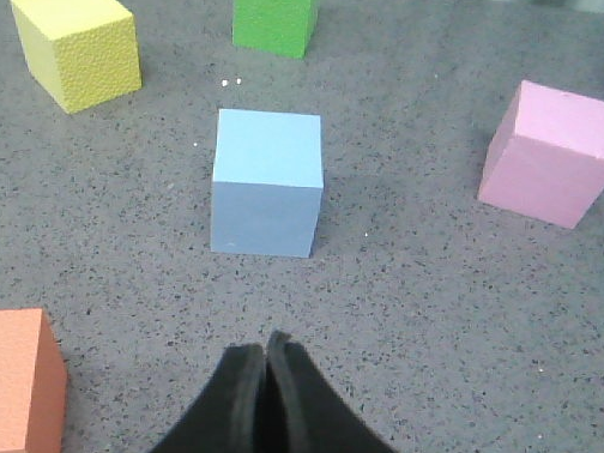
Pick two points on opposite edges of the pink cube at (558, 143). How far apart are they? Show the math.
Real size ≈ 8.1 cm
Edge pixels: (536, 218), (573, 94)
Size in pixels = √((573 - 536)² + (218 - 94)²) = 129 px
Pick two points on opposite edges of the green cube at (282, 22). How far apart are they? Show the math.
Real size ≈ 6.6 cm
Edge pixels: (233, 22), (315, 22)
Size in pixels = 315 - 233 = 82 px
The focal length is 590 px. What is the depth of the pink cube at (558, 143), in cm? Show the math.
Depth = focal length × real size / size in pixels = 590 × 8.1 / 129 = 37.0 cm
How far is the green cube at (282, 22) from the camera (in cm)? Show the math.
Depth = focal length × real size / size in pixels = 590 × 6.6 / 82 = 47.5 cm
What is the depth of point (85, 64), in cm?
39.8
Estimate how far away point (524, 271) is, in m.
0.36
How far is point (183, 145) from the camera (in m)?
0.41
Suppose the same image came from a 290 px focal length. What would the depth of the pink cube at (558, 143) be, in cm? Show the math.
Depth = focal length × real size / size in pixels = 290 × 8.1 / 129 = 18.2 cm
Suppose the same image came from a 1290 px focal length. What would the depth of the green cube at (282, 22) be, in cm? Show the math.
Depth = focal length × real size / size in pixels = 1290 × 6.6 / 82 = 103.8 cm
